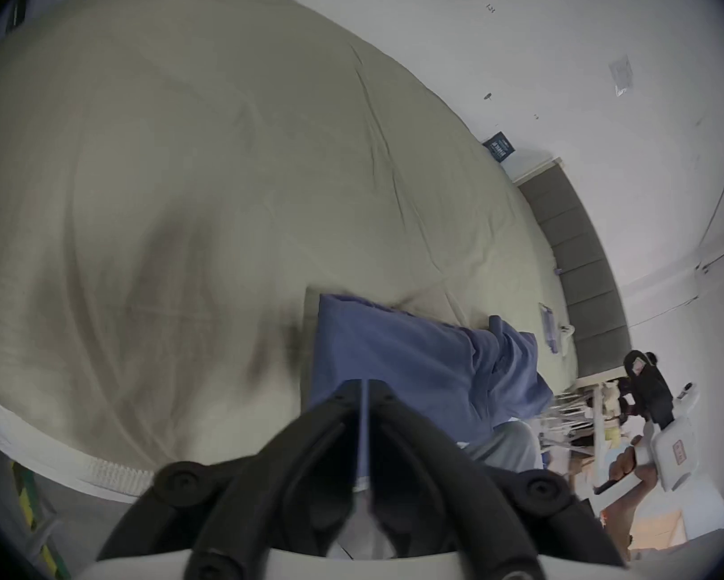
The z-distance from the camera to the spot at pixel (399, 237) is 26.2 cm.
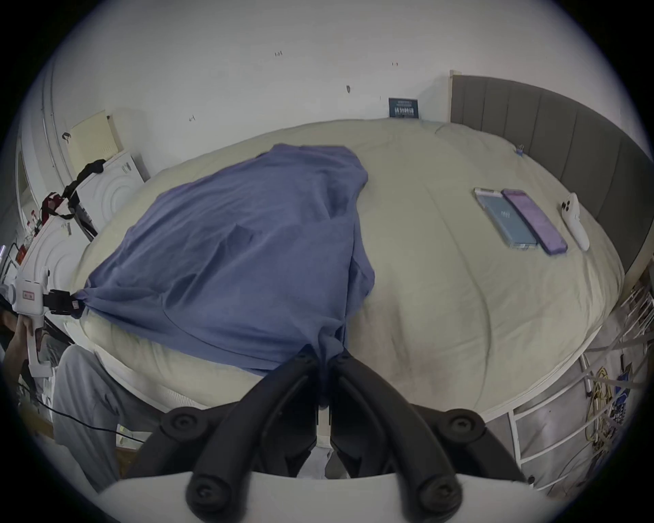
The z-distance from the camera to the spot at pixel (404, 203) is 25.7 cm.
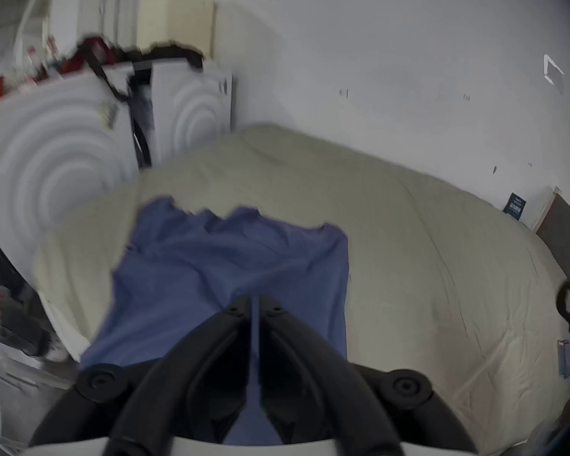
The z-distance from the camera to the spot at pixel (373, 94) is 86.1 cm.
